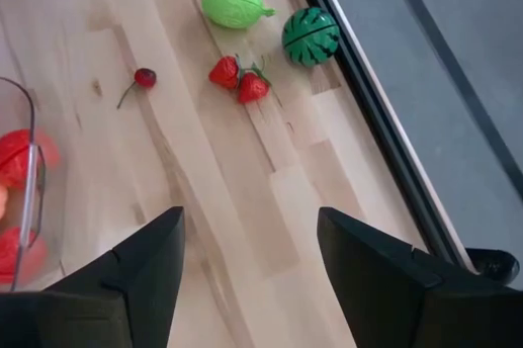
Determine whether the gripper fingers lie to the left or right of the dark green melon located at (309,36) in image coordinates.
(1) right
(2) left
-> (2)
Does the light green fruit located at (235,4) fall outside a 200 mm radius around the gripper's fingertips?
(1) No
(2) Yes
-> (2)
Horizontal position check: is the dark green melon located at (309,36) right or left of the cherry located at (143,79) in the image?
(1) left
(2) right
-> (2)
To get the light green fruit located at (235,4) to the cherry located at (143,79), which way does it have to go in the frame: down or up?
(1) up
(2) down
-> (2)
